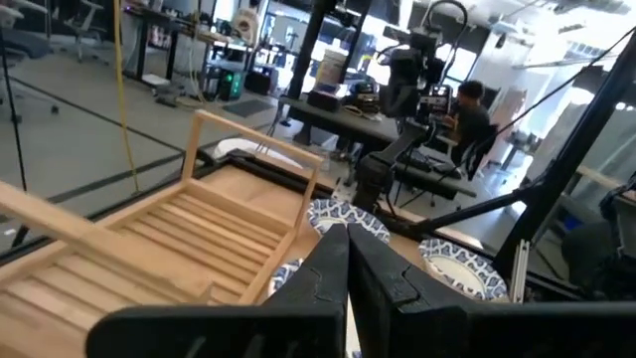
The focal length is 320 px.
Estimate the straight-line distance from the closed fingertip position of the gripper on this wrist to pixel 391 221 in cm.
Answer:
69.7

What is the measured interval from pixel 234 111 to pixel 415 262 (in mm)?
3859

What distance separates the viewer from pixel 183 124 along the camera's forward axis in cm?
331.0

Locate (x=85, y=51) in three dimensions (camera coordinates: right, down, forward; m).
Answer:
(-3.134, -1.752, 4.248)

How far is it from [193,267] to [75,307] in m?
0.141

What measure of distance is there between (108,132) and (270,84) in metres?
3.027

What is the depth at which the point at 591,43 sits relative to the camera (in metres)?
3.844

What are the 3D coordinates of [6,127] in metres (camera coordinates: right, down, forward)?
(-2.150, -0.375, 2.181)

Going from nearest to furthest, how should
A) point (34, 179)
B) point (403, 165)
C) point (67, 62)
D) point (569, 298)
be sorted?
point (569, 298)
point (403, 165)
point (34, 179)
point (67, 62)

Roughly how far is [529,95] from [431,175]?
4066 mm

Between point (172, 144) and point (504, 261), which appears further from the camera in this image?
point (172, 144)

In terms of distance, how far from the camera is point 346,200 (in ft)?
2.620

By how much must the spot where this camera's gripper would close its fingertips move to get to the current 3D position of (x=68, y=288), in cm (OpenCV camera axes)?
(-29.3, 10.0, 24.7)

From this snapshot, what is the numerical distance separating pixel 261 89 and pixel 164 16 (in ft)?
6.006

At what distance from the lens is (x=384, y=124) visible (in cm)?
125.4

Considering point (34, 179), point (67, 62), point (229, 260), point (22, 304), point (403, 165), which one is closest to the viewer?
point (22, 304)

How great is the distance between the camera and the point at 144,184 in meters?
2.144

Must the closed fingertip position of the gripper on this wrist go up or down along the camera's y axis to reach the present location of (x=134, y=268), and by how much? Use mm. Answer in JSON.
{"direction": "down", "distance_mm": 37}

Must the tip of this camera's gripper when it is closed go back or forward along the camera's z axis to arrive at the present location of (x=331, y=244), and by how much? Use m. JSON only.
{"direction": "back", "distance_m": 0.024}

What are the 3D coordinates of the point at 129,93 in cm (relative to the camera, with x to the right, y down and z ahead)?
(-216.1, -100.1, 361.1)

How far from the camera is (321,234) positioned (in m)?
0.593

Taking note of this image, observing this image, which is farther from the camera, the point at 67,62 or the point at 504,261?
the point at 67,62

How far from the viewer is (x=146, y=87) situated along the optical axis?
4.026 m

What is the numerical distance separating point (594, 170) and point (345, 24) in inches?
111.11

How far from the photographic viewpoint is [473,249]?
803 millimetres

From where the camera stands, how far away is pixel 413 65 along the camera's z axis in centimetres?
58.6

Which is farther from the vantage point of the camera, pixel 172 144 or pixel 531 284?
pixel 172 144
